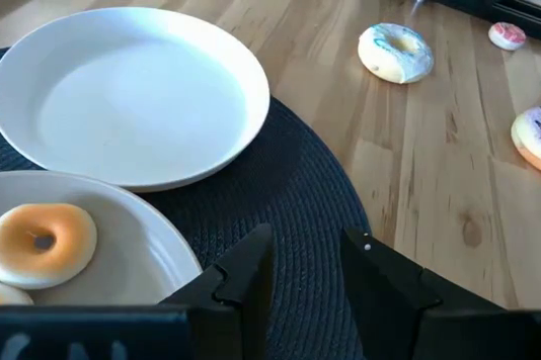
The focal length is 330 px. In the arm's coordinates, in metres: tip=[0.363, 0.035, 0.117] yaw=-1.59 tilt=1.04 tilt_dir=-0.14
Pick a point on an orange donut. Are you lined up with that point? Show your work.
Orange donut: at (40, 241)
Spot straight below the gripper: (264, 332)
Gap right in the picture ≈ -0.127 m
Gap up in the picture ≈ 0.032 m
Picture right, in the arm's axes = (cos(yaw), sin(yaw)) = (cos(-1.59), sin(-1.59)) = (-0.019, -1.000)
Picture up, in the arm's axes = (-sin(yaw), cos(yaw)) = (1.000, -0.019)
Move = gap right × picture right + gap up × picture up = -0.127 × (-0.019, -1.000) + 0.032 × (1.000, -0.019) = (0.034, 0.126) m
Target = tip + move = (0.363, 0.035) + (0.034, 0.126) = (0.397, 0.161) m
Length of the move = √(0.034² + 0.126²) = 0.131 m
Lined up (within 0.02 m)? 0.131 ≥ 0.02, so no
